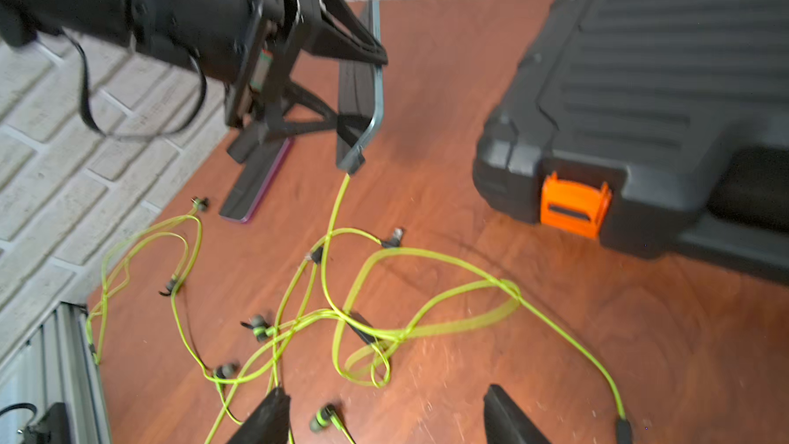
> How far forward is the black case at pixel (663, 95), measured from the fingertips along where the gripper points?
That'd be 113 mm.
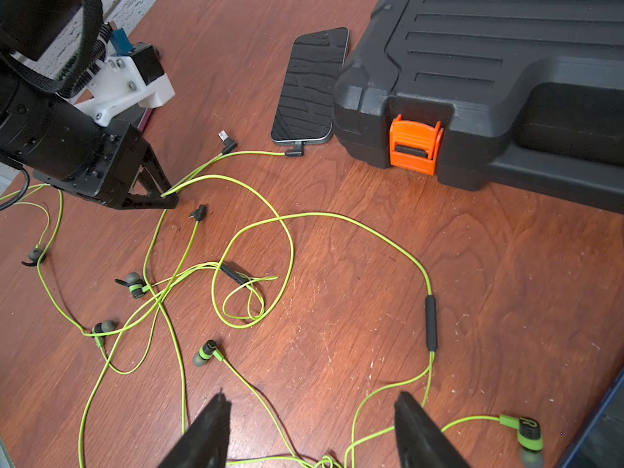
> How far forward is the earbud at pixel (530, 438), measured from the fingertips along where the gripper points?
That'd be 37 mm.
